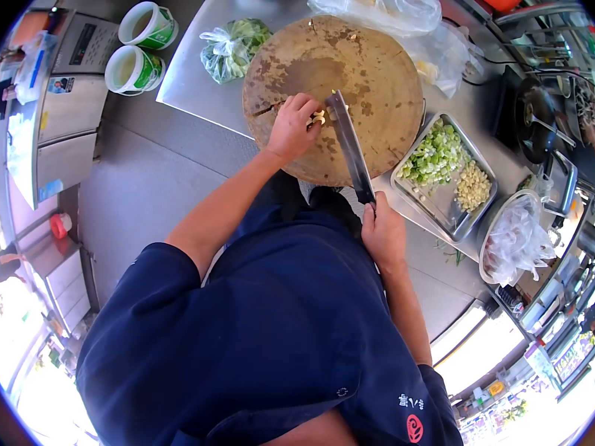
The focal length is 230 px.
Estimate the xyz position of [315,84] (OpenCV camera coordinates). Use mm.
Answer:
(38, -301, 434)

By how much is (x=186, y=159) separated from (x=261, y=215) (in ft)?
3.851

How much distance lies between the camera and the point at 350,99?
445 millimetres

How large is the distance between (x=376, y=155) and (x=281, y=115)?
9.09 inches

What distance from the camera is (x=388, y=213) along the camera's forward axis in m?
0.375

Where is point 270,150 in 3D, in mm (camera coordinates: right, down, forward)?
(-53, -141, 428)

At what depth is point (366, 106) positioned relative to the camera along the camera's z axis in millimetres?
446

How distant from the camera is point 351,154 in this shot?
0.413m

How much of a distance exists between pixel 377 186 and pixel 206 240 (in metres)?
0.478

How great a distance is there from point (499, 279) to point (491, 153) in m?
0.428

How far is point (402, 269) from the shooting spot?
14.66 inches

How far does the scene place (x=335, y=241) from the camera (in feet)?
1.192

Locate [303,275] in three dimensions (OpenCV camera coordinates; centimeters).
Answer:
(0.7, 6.3, 27.3)

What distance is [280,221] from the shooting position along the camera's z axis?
44.4 centimetres

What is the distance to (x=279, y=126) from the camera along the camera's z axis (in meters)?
0.420

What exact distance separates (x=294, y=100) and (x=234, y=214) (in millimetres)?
247

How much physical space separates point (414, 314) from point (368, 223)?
0.642 feet

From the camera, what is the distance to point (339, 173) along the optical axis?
51.3 cm
